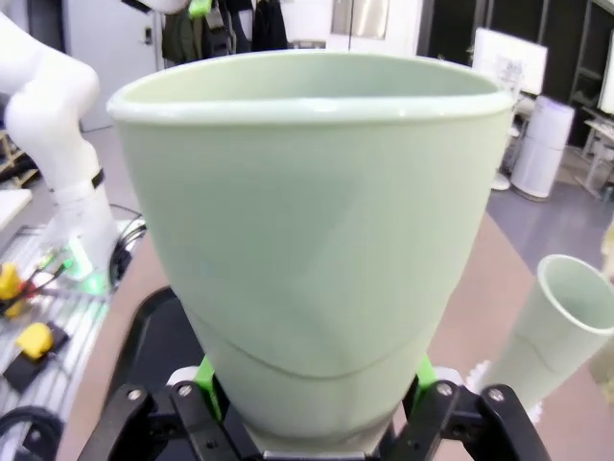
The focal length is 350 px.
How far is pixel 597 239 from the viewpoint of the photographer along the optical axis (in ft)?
6.977

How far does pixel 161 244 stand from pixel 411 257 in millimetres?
51

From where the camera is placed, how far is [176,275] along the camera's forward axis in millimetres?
72

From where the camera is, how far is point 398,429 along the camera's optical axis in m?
0.281

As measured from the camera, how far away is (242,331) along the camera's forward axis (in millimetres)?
73

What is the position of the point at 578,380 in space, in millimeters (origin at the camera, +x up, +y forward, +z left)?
(-167, 306, -328)

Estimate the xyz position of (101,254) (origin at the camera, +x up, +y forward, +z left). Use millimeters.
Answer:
(-22, 592, 399)

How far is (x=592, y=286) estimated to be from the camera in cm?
22.4

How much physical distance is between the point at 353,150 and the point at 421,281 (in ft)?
0.110

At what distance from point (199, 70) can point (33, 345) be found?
1.892ft

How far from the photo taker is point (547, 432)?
0.261 m

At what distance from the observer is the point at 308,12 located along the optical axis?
318.3cm

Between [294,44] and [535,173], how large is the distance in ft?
9.054

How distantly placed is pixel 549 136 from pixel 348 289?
116.65 inches

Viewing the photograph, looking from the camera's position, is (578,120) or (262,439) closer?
(262,439)

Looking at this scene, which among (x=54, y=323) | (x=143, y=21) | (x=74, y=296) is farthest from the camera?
(x=143, y=21)

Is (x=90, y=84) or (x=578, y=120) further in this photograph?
(x=578, y=120)

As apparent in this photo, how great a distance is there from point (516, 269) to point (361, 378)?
0.496 m

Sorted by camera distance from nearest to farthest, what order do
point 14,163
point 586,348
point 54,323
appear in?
point 586,348
point 54,323
point 14,163

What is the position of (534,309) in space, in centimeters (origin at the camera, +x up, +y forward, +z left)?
(-4.9, 21.6, -16.7)

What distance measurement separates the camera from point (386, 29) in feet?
10.900

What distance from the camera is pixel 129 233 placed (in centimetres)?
65.6

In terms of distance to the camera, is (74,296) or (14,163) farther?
(14,163)
